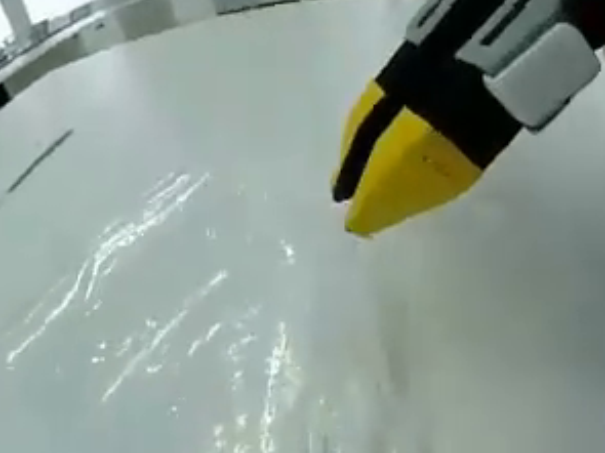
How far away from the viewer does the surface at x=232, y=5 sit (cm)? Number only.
435.7
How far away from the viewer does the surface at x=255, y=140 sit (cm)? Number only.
31.0
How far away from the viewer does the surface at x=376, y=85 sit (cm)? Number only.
16.2
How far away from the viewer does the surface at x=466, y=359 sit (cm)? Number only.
14.5
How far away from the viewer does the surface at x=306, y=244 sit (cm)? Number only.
21.1
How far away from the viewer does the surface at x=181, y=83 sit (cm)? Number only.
47.8
